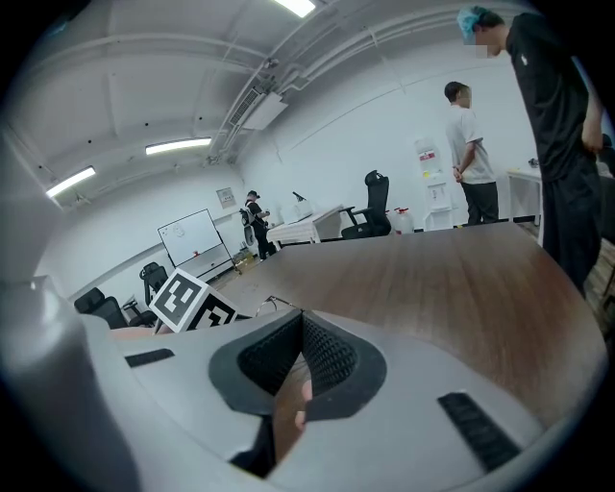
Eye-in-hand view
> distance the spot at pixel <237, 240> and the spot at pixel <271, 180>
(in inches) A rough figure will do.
The 3D distance between the spot at pixel <237, 240> and the spot at pixel <271, 180> comes to 77in.
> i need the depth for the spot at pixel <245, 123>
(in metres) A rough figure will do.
The distance between the lens and the spot at pixel <245, 123> is 2.19m.
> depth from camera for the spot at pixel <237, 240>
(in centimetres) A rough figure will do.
The distance from the camera to the spot at pixel <237, 240> is 398cm.
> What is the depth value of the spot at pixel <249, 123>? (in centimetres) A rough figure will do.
From where the picture was taken, the spot at pixel <249, 123> is about 224cm away.
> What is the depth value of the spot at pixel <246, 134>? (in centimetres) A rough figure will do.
The spot at pixel <246, 134> has a depth from the camera of 306cm.
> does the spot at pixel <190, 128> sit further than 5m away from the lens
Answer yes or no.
no
